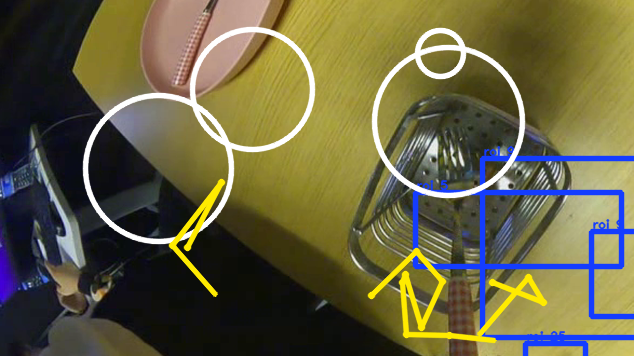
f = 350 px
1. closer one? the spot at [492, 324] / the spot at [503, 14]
spot at [503, 14]
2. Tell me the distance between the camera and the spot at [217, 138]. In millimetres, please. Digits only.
340
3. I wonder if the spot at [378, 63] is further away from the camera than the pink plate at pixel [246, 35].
No
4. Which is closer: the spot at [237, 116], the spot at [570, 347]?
spot at [570, 347]
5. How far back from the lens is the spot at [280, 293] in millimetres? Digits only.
354
